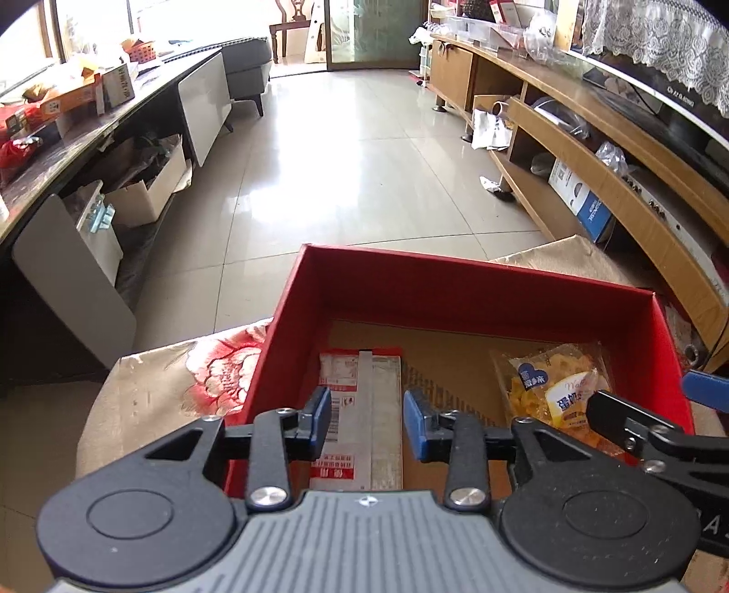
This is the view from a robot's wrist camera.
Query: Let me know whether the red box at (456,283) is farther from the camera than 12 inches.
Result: No.
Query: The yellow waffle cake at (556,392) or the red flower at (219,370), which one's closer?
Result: The yellow waffle cake.
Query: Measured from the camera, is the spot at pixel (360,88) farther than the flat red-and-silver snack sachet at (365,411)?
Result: Yes.
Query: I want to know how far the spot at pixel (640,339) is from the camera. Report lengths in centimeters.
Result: About 21 centimeters.
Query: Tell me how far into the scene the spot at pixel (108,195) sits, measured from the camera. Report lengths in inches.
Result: About 20 inches.
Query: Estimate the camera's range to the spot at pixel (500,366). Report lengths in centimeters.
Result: About 22 centimeters.
